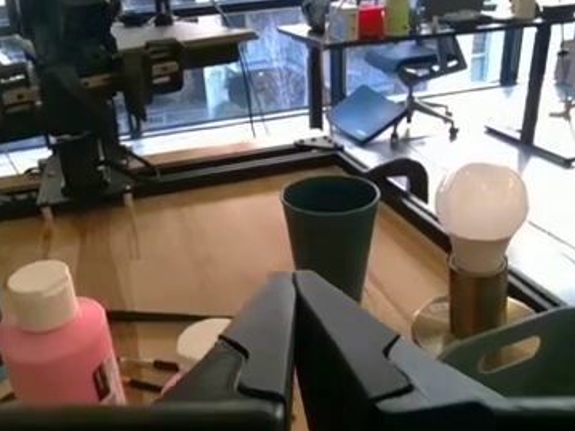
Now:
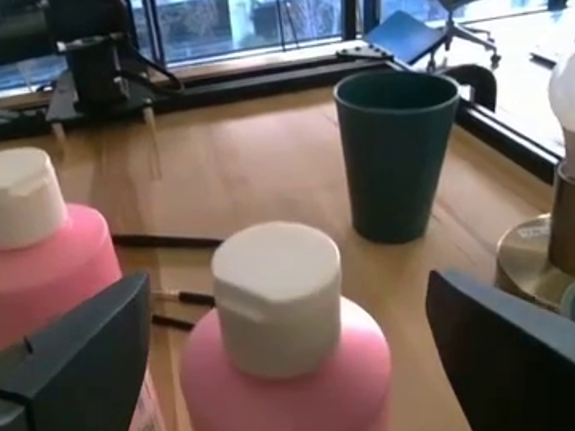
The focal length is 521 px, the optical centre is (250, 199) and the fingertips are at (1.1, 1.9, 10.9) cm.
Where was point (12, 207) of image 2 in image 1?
[42, 304]
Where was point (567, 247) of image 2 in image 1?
[462, 319]
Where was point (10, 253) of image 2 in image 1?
[38, 335]
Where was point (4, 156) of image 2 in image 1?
[36, 267]
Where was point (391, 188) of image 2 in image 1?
[328, 273]
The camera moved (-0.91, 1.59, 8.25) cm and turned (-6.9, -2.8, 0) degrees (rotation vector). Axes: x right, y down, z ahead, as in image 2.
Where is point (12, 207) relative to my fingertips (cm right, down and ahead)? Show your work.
Same point in image 1: (42, 304)
Lens distortion: small
With the camera's turn undone = (42, 304) rotated by (6.9, 2.8, 0) degrees = (74, 239)
Shift in x = 74 - 12 = 62 px
Pixels from centre = 74 - 250 = -176 px
Depth = (focal length * move right - pixels from centre * move ahead) / shift = (521 * (-0.91) - (-176) * 8.25) / 62 = (-474.11 - (-1452)) / 62 = 977.89 / 62 = 15.8 cm
Right of the camera = (x - centre x) * depth / focal length = (12 - 250) * 15.8 / 521 = -7.2 cm
Down from the camera = (y - centre y) * depth / focal length = (207 - 199) * 15.8 / 521 = 0.2 cm
Offset = (right, down, depth) - fingertips = (-7.2, 0.2, 15.8) - (1.1, 1.9, 10.9) = (-8.3, -1.7, 4.9) cm
Between the fingers? no
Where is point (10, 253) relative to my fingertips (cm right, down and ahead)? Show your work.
Same point in image 1: (38, 335)
Lens distortion: small
With the camera's turn undone = (38, 335) rotated by (6.9, 2.8, 0) degrees = (72, 268)
Shift in x = 72 - 10 = 62 px
Pixels from centre = 72 - 250 = -178 px
Depth = (focal length * move right - pixels from centre * move ahead) / shift = (521 * (-0.91) - (-178) * 8.25) / 62 = (-474.11 - (-1468.5)) / 62 = 994.39 / 62 = 16.0 cm
Right of the camera = (x - centre x) * depth / focal length = (10 - 250) * 16.0 / 521 = -7.4 cm
Down from the camera = (y - centre y) * depth / focal length = (253 - 199) * 16.0 / 521 = 1.7 cm
Offset = (right, down, depth) - fingertips = (-7.4, 1.7, 16.0) - (1.1, 1.9, 10.9) = (-8.5, -0.2, 5.1) cm
Between the fingers? no
